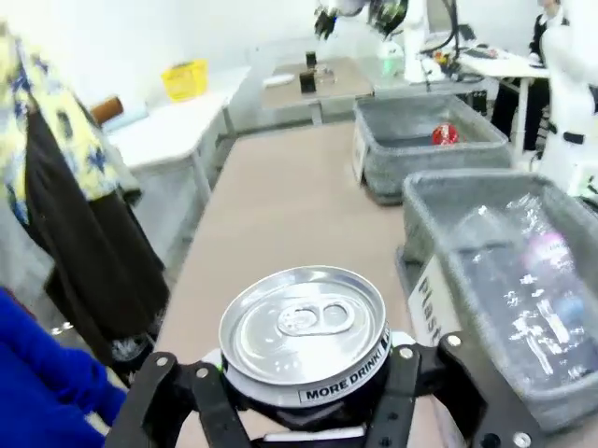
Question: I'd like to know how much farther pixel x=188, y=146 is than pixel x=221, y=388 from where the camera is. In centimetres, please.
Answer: 83.9

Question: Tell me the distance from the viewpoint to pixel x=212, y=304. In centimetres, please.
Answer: 40.9

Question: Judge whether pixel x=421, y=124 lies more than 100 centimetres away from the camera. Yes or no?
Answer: no

